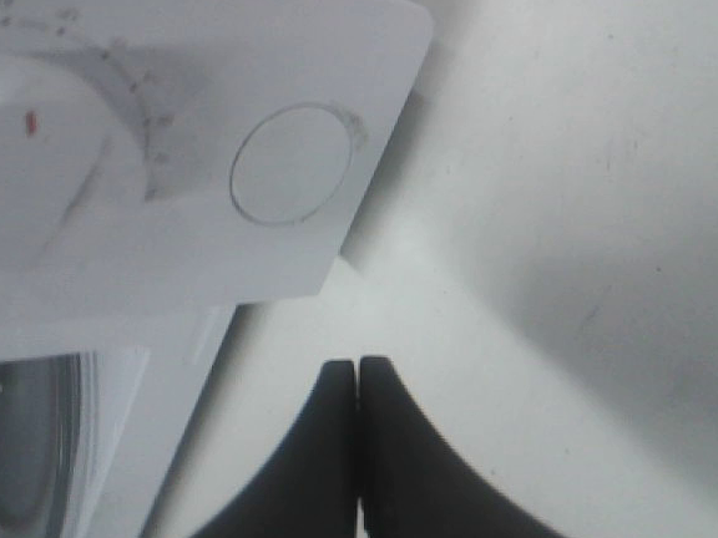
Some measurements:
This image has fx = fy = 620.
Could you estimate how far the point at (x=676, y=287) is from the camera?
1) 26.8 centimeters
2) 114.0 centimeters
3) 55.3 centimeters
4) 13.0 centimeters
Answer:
4
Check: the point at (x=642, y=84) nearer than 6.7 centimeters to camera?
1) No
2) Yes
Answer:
1
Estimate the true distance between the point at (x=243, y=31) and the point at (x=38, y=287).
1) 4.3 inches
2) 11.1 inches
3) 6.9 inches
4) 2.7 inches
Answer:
4
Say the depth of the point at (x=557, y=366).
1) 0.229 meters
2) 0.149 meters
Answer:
2
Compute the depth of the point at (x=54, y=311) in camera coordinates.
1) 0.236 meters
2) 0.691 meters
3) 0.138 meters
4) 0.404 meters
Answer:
3
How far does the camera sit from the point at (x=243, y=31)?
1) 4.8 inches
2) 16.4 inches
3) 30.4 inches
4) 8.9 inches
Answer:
1
